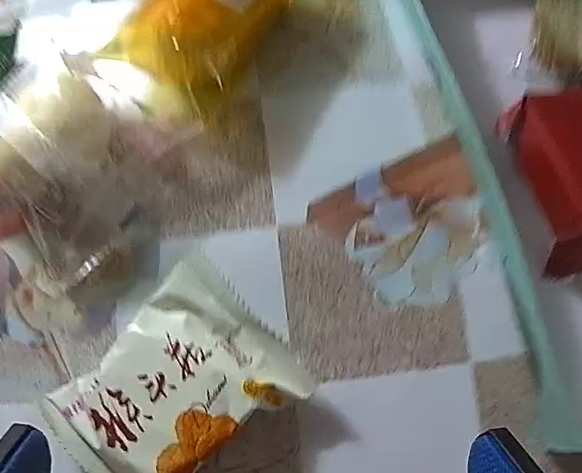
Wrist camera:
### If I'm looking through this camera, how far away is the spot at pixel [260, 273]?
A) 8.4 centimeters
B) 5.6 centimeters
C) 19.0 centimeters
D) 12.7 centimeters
C

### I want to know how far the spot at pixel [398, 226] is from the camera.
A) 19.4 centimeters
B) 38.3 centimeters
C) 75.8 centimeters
A

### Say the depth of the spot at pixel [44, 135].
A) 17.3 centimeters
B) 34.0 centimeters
A

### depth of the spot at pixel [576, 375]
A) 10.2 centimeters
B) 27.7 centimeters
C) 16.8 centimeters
C

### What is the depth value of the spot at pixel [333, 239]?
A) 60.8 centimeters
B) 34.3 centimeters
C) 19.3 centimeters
C

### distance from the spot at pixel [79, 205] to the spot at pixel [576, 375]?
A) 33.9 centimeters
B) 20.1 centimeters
B

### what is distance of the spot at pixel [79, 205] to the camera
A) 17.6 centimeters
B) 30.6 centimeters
A

